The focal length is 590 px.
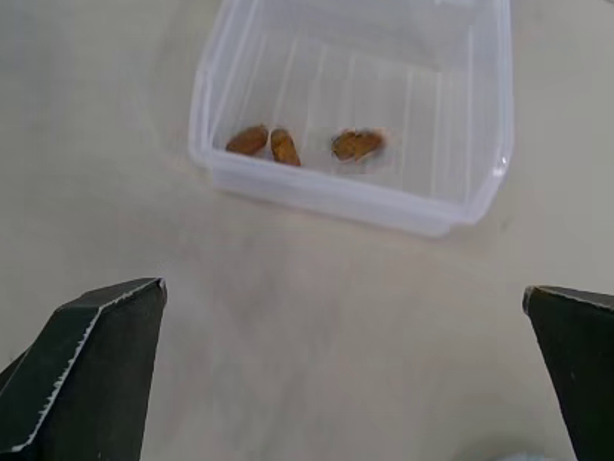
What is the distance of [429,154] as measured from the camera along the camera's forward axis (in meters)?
0.248

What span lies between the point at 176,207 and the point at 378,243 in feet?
0.253

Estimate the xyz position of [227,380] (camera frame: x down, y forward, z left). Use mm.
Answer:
(49, 187, 26)

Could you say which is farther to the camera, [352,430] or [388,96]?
[388,96]

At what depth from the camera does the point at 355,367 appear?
197 mm

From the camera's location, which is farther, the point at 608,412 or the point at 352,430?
the point at 352,430

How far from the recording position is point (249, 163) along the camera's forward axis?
0.674 ft

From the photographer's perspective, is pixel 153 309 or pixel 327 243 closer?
pixel 153 309

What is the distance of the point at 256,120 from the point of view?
0.813 ft

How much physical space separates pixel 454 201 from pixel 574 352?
0.142 metres

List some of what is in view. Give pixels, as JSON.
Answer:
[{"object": "clear square box", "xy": [355, 74]}]

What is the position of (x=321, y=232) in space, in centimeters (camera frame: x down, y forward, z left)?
(0.1, 22.2, -0.6)

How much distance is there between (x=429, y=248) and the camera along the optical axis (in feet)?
0.739

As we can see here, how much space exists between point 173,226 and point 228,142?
0.044 m

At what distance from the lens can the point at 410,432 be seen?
18.8 cm

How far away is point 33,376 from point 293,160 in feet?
0.572

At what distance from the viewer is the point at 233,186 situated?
0.724 ft

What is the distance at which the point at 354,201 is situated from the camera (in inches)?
8.58
